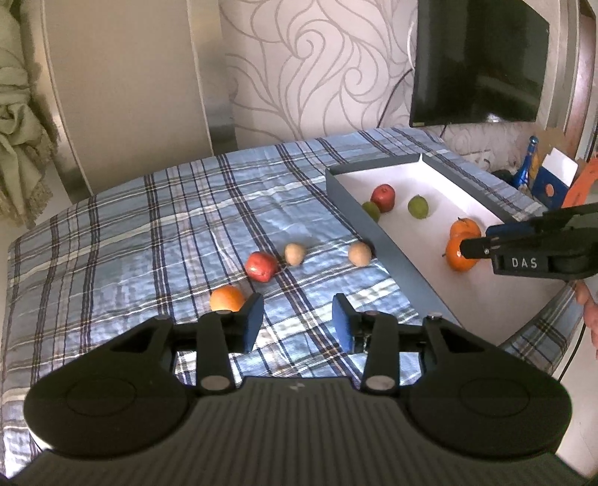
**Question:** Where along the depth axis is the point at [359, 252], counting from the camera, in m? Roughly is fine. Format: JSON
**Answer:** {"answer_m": 0.28}

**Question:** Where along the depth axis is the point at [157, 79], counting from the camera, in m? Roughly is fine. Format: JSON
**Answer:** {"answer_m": 0.41}

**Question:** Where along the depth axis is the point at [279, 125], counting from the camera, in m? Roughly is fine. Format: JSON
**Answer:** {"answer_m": 0.62}

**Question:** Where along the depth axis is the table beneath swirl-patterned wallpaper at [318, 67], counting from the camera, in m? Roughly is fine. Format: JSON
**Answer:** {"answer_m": 0.56}

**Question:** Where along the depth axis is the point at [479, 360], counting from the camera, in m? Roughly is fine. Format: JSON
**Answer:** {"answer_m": 0.06}

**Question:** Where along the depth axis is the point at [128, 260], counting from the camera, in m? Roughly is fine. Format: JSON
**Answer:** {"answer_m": 0.31}

